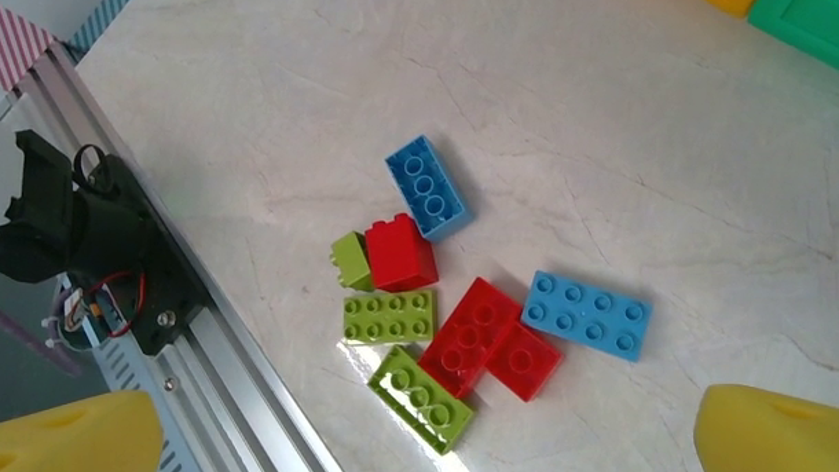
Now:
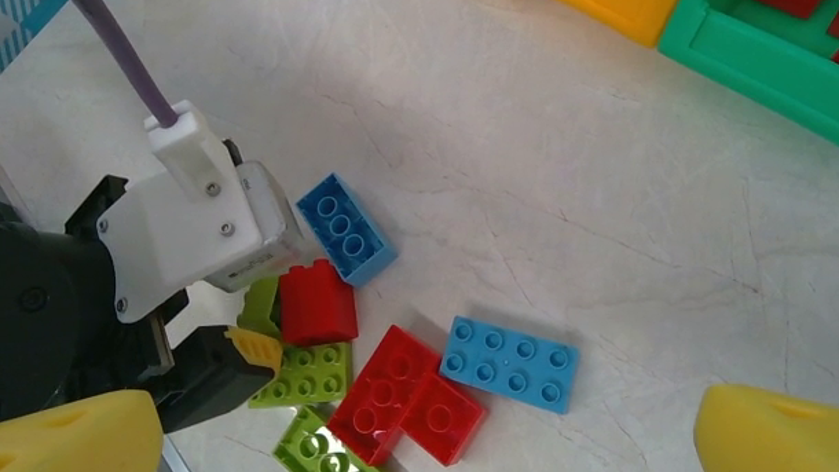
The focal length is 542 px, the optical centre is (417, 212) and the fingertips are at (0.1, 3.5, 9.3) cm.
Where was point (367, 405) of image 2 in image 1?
[454, 347]
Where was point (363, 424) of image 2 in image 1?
[450, 363]
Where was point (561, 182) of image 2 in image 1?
[641, 148]
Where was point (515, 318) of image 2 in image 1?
[592, 275]
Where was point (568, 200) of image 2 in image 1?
[647, 165]
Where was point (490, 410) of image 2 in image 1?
[566, 356]
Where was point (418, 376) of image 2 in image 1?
[501, 323]
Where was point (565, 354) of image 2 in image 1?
[640, 309]
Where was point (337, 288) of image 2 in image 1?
[417, 242]
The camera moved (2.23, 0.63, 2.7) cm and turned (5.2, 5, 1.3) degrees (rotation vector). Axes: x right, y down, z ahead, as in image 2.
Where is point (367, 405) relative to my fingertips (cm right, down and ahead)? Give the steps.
Same point in image 1: (454, 347)
Lens distortion: small
Corrected for the turn = (454, 347) rotated by (-5.2, -5, -1.3) degrees = (411, 400)
Shift in x = 411 − 367 = 44 px
Pixels from centre = 411 − 417 = -6 px
Depth = (focal length × move right − pixels from centre × move ahead) / shift = (542 × 2.23 − (-6) × 2.7) / 44 = (1208.66 − (-16.2)) / 44 = 1224.86 / 44 = 27.8 cm
Right of the camera = (x − centre x) × depth / focal length = (367 − 417) × 27.8 / 542 = -2.6 cm
Down from the camera = (y − centre y) × depth / focal length = (405 − 212) × 27.8 / 542 = 9.9 cm
From the fingertips = (right, down, depth) − fingertips = (-2.6, 9.9, 27.8) − (0.1, 3.5, 9.3) = (-2.7, 6.4, 18.5) cm
Would closing now pinch that exact spot? no
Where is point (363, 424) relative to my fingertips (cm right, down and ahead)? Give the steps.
Same point in image 1: (450, 363)
Lens distortion: small
Corrected for the turn = (450, 363) rotated by (-5.2, -5, -1.3) degrees = (407, 417)
Shift in x = 407 − 363 = 44 px
Pixels from centre = 407 − 417 = -10 px
Depth = (focal length × move right − pixels from centre × move ahead) / shift = (542 × 2.23 − (-10) × 2.7) / 44 = (1208.66 − (-27)) / 44 = 1235.66 / 44 = 28.1 cm
Right of the camera = (x − centre x) × depth / focal length = (363 − 417) × 28.1 / 542 = -2.8 cm
Down from the camera = (y − centre y) × depth / focal length = (424 − 212) × 28.1 / 542 = 11.0 cm
From the fingertips = (right, down, depth) − fingertips = (-2.8, 11.0, 28.1) − (0.1, 3.5, 9.3) = (-2.9, 7.5, 18.8) cm
Would closing now pinch that exact spot? no
